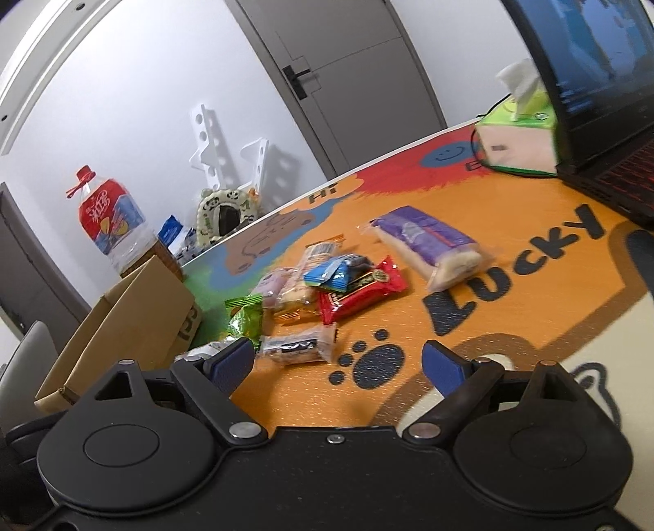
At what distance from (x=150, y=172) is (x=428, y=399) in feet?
7.164

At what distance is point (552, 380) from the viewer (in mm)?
73

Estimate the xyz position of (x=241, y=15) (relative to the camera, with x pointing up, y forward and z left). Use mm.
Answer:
(1513, 1274, 553)

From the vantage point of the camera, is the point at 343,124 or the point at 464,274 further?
the point at 343,124

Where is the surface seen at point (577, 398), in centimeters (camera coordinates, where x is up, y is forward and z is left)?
(-3.7, 6.1, -7.0)

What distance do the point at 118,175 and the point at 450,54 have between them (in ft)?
7.248

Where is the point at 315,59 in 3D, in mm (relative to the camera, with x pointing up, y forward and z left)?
(1239, 1485, 114)

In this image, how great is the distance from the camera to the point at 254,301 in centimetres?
26.8

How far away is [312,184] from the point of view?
1911 mm

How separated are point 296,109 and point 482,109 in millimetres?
1055

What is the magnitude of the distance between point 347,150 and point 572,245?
178.8 cm

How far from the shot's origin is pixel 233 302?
0.280 metres

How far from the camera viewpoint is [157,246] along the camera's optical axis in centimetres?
48.0

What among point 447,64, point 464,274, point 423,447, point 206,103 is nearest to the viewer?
point 423,447

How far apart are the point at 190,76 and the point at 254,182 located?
82.8cm

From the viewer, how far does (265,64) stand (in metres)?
1.472

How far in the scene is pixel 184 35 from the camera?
1286mm

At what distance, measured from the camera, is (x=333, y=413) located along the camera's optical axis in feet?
0.575

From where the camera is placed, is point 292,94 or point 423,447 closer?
point 423,447

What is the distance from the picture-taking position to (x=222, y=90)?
1.526 metres

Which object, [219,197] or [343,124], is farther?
[343,124]

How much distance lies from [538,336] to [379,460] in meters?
0.145

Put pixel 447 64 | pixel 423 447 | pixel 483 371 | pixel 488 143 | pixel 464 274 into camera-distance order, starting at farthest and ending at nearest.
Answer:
1. pixel 447 64
2. pixel 488 143
3. pixel 464 274
4. pixel 483 371
5. pixel 423 447
